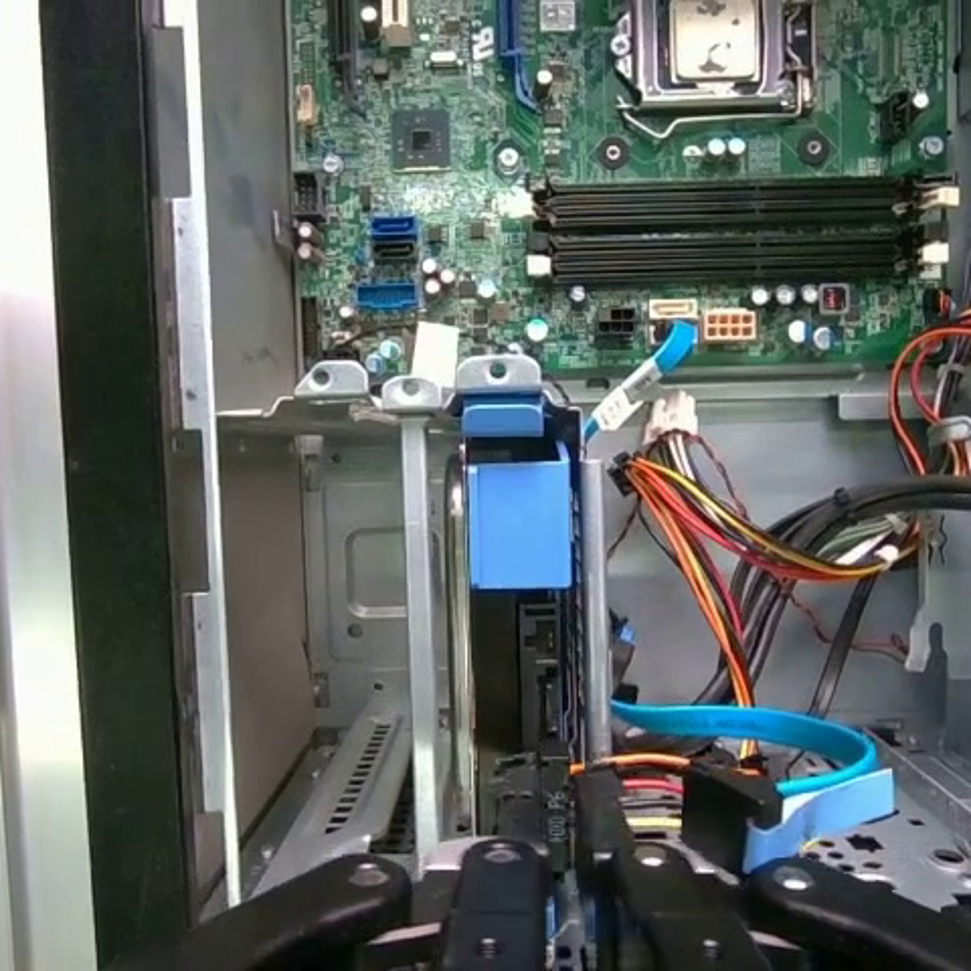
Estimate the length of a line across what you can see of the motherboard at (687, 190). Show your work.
Physical size: about 24.1 cm
Endpoints: (294, 190), (955, 190)
Size in the image = 955 - 294 = 661 px
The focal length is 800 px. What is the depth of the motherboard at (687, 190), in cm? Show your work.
Depth = focal length * physical size / size in the image = 800 * 24.1 / 661 = 29.2 cm
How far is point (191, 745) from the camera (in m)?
0.159
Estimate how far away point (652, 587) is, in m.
0.328
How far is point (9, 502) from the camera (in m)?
0.331
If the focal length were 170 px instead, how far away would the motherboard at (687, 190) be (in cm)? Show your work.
Depth = focal length * physical size / size in the image = 170 * 24.1 / 661 = 6.2 cm
